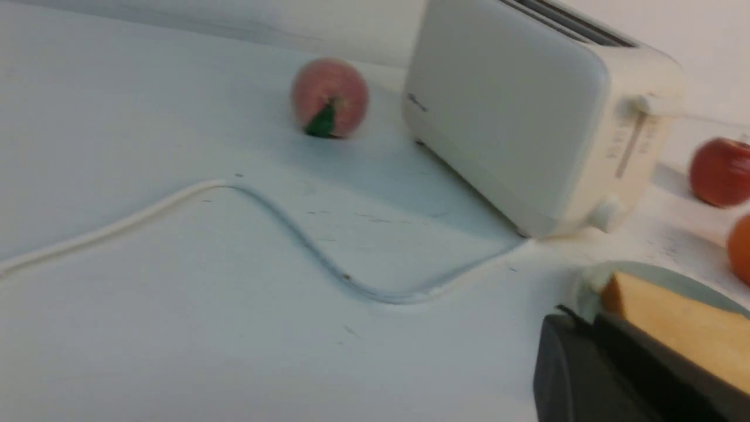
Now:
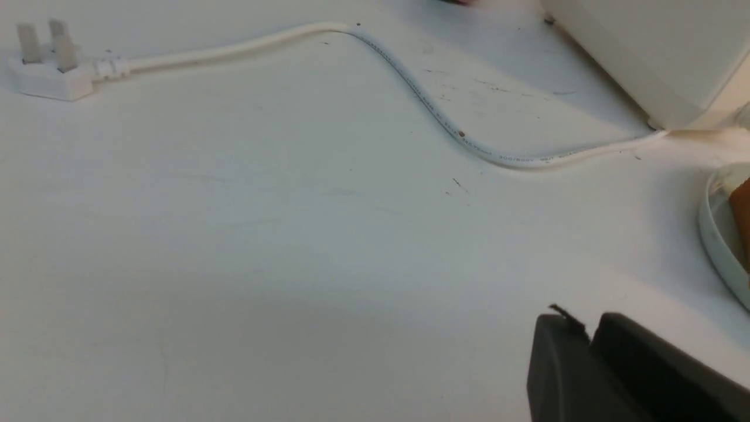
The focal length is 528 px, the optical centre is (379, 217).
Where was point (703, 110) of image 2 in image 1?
[556, 220]
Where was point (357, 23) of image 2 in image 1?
[238, 174]
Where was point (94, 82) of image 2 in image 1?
out of view
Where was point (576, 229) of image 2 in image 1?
[463, 357]
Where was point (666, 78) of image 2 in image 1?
[524, 193]
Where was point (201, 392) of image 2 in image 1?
out of view
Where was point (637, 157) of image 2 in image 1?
[511, 268]
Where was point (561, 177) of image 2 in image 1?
[444, 303]
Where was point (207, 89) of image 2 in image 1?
[82, 277]
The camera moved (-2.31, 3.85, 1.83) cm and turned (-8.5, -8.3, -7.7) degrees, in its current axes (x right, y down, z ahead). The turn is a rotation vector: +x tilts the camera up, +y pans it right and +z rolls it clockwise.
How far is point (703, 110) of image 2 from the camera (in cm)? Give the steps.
Same point in image 1: (556, 220)
Lens distortion: small
With the camera's turn undone = (556, 220) rotated by (8.5, 8.3, 7.7) degrees = (651, 170)
Parallax in y = 170 - 110 = 60 px
Pixels from centre = 170 - 217 = -47 px
Depth = (focal length · move down - pixels from centre · move ahead) / parallax = (528 · 3.85 - (-47) · 1.83) / 60 = (2032.8 - (-86.01)) / 60 = 2118.81 / 60 = 35.3 cm
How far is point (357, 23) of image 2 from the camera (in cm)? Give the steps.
Same point in image 1: (238, 174)
Lens distortion: small
With the camera's turn undone = (238, 174) rotated by (8.5, 8.3, 7.7) degrees = (327, 82)
Parallax in y = 82 - 23 = 59 px
Pixels from centre = 82 - 217 = -135 px
Depth = (focal length · move down - pixels from centre · move ahead) / parallax = (528 · 3.85 - (-135) · 1.83) / 59 = (2032.8 - (-247.05)) / 59 = 2279.85 / 59 = 38.6 cm
